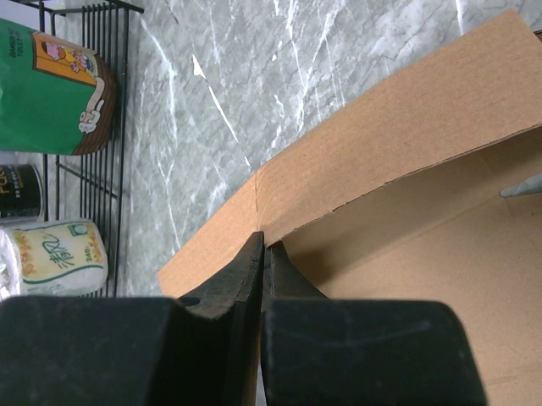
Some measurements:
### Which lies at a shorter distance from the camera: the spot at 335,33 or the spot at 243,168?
The spot at 335,33.

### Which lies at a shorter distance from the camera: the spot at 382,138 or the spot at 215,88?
The spot at 382,138.

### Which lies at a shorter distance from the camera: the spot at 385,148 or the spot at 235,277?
The spot at 235,277.

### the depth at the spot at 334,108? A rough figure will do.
Roughly 9 in.

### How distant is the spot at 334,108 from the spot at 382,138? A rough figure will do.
Roughly 5 in.

